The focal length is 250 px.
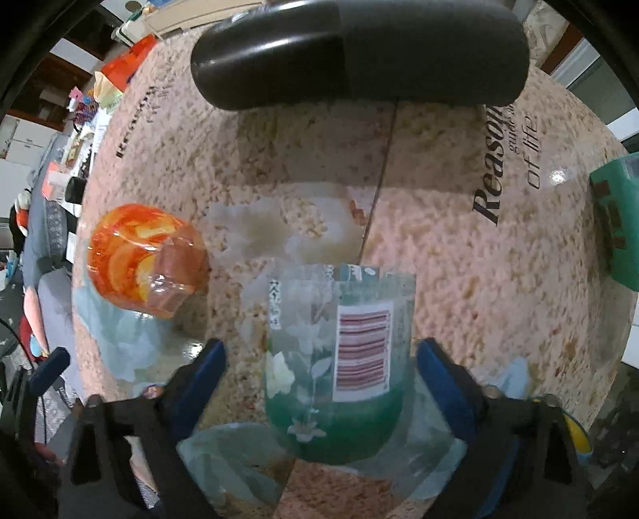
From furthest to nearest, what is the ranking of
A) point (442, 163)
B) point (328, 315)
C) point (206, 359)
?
point (442, 163) → point (206, 359) → point (328, 315)

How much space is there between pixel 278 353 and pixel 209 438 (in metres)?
0.160

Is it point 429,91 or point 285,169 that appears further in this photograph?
point 285,169

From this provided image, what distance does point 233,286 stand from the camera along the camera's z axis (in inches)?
5.73

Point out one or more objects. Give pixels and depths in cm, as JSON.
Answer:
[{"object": "speckled stone table", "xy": [459, 256], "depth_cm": 12.3}]

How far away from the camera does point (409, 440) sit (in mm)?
132

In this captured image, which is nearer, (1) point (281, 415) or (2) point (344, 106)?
(1) point (281, 415)

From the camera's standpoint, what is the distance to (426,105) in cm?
12.0

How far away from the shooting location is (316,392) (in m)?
0.073

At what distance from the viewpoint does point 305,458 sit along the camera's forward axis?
0.249 feet

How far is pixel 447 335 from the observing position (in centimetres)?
12.6

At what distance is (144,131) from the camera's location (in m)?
0.158

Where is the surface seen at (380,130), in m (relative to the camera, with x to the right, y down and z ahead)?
(0.035, -0.085, 0.127)

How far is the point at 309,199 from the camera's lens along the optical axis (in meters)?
0.136

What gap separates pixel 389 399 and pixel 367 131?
0.461 feet

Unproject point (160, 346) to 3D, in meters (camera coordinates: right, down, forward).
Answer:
(-0.130, 0.060, 0.160)

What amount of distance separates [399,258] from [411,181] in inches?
1.76

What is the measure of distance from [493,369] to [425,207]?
11.3 centimetres
